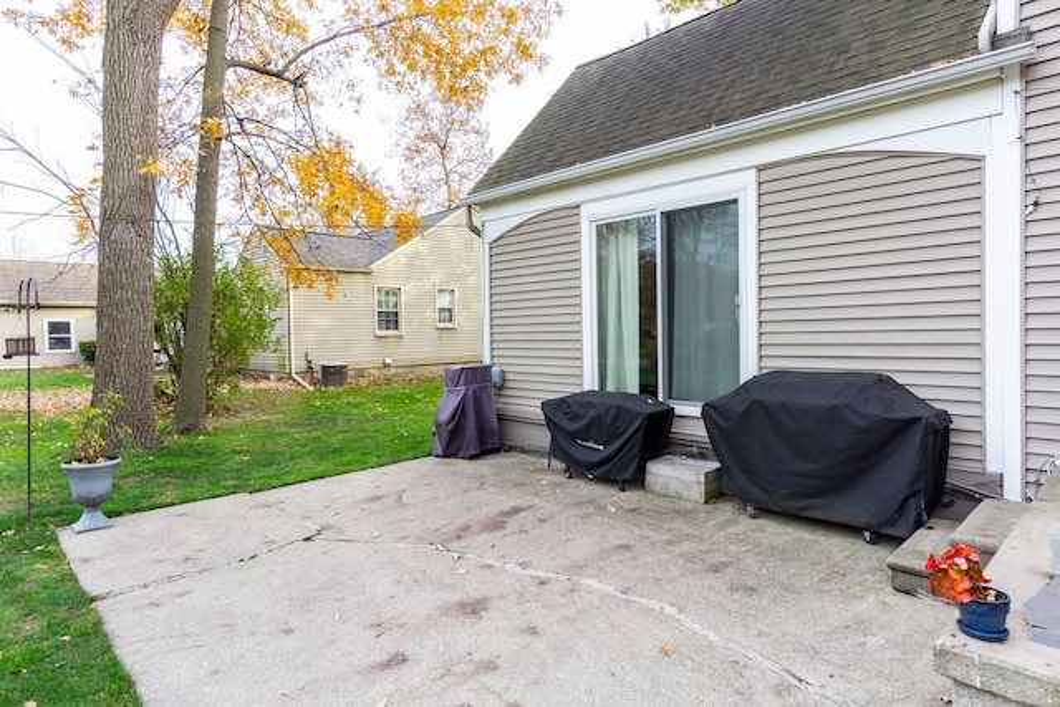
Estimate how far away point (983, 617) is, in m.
1.80
